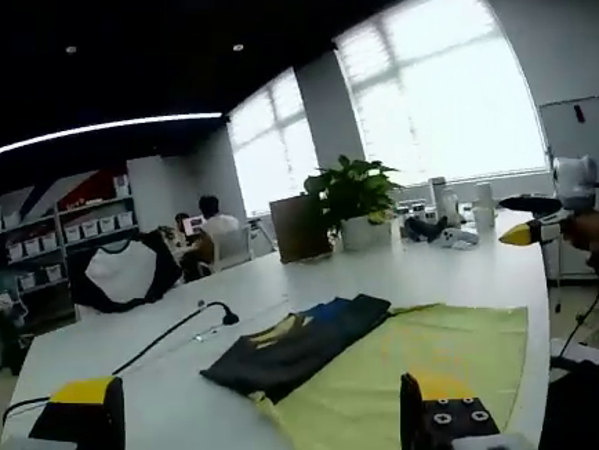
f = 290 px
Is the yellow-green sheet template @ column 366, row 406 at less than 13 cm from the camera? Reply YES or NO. NO
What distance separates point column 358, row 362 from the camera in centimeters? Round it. Point column 358, row 362 sits about 36 cm away.
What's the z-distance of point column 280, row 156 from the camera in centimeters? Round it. It's 378 cm away.
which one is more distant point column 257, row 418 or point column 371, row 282 Point column 371, row 282 is further.
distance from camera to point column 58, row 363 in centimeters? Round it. I'd say 44 cm.
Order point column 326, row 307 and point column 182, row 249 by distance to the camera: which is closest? That would be point column 326, row 307.
